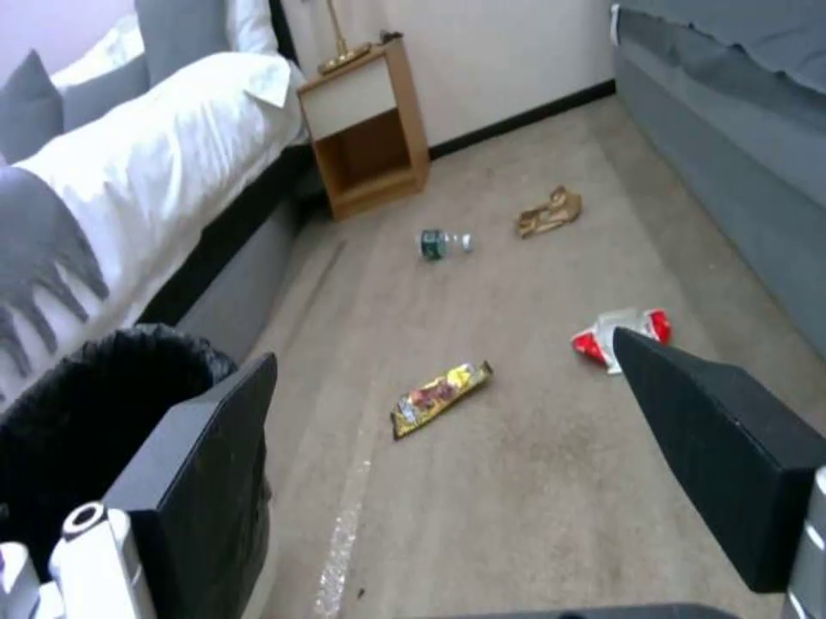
Q1. Can you estimate how wide the gold wrapper at column 422, row 405 actually is? No need to be exact.
A1. ~0.06 m

Q2. Depth to the bottle at column 437, row 243, please. No need to be exact.
A2. ~1.24 m

Q3. How distant is the snack wrapper at column 594, row 342 from the bottle at column 437, row 243? No need to be exact.
A3. ~0.58 m

